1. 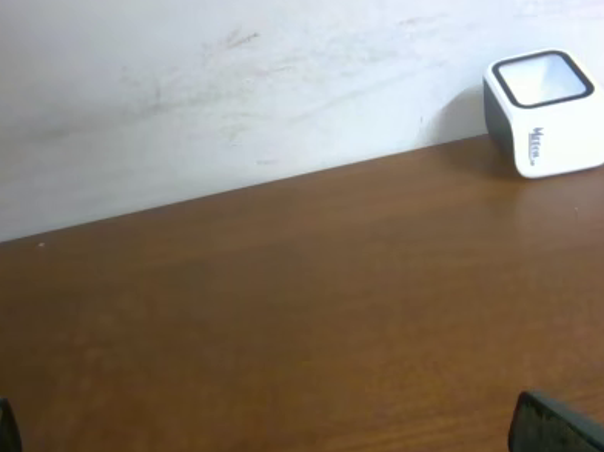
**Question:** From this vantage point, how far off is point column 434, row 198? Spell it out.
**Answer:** fifty-one centimetres

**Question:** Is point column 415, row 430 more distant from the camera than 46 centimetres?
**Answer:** nope

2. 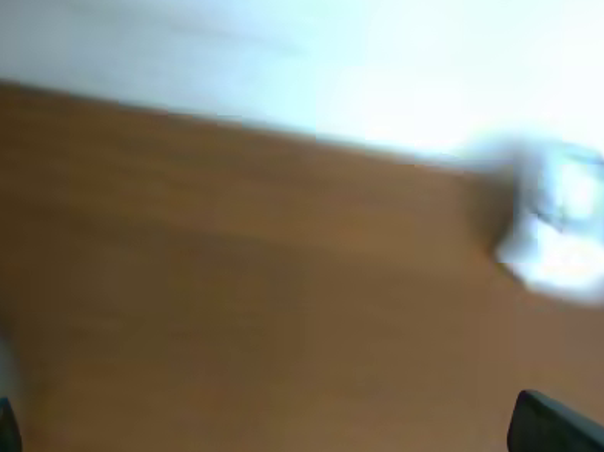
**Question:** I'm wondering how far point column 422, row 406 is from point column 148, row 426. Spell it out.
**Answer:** twenty-five centimetres

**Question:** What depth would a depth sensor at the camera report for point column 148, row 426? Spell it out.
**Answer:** forty-two centimetres

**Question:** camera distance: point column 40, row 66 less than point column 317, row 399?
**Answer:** nope

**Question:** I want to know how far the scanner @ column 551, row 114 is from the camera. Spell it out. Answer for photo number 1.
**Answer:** forty-eight centimetres

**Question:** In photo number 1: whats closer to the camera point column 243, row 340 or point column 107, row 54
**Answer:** point column 243, row 340

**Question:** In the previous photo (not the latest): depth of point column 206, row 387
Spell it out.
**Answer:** thirty-four centimetres

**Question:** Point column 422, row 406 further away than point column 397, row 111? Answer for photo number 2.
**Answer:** nope

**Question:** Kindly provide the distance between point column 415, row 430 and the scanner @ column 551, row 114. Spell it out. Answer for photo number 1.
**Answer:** thirty-four centimetres

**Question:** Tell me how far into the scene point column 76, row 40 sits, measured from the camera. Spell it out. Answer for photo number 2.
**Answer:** fifty-four centimetres

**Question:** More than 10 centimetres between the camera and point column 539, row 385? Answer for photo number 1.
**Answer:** yep

